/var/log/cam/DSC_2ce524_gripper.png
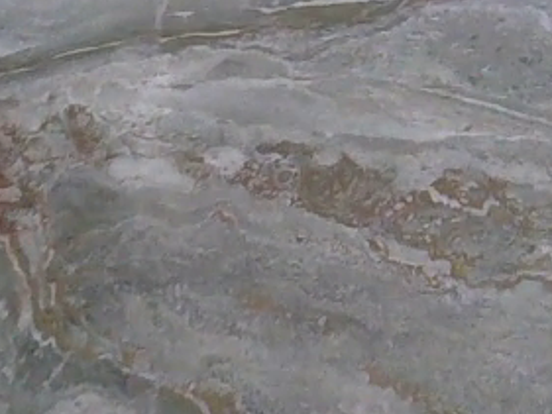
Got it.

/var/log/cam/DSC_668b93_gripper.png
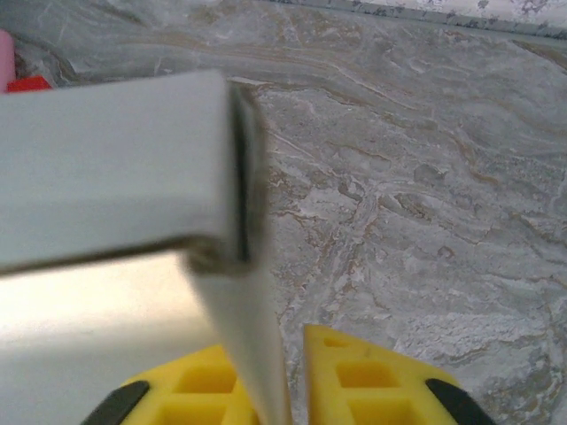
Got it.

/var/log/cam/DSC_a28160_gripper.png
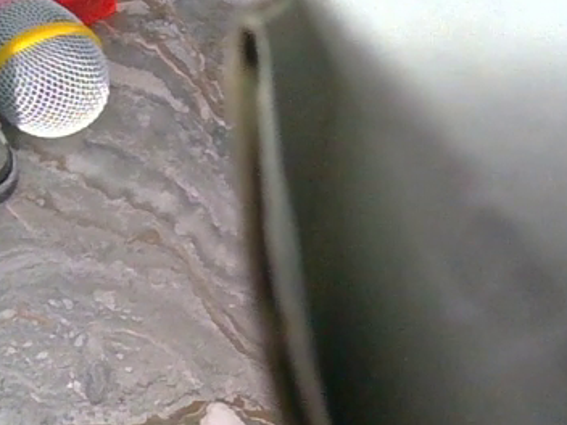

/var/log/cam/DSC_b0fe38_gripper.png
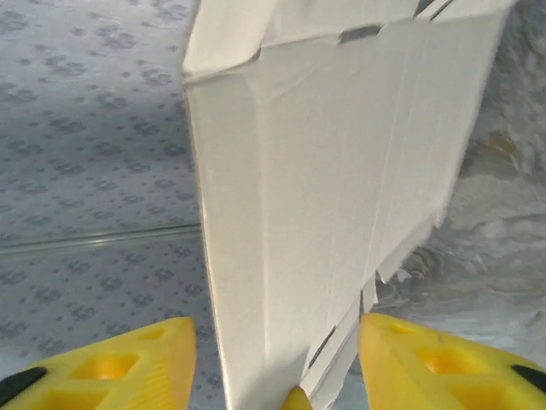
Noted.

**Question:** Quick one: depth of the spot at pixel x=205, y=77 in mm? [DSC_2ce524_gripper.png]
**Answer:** It's 329 millimeters away.

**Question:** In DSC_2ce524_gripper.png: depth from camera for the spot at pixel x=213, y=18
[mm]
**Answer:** The camera is 350 millimeters from the spot at pixel x=213, y=18.

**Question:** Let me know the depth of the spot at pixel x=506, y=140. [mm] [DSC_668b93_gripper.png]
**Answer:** That's 361 millimeters.

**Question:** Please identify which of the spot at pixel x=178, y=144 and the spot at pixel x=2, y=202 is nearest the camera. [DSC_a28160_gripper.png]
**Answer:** Pretty sure it's the spot at pixel x=2, y=202.

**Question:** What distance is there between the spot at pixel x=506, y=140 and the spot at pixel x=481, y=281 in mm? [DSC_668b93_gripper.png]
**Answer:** roughly 156 millimeters

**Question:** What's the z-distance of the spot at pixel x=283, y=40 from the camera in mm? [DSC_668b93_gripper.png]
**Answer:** Around 376 millimeters.

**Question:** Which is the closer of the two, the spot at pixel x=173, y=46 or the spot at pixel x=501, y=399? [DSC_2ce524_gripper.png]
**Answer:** The spot at pixel x=501, y=399.

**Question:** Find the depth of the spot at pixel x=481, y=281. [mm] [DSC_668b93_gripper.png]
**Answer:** It's about 315 millimeters away.

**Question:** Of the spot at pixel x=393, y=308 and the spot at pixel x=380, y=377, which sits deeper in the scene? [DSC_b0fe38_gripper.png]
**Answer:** The spot at pixel x=393, y=308 is further away.

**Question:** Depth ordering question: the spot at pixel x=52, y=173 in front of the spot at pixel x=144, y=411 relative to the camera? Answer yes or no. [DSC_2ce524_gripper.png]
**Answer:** No.

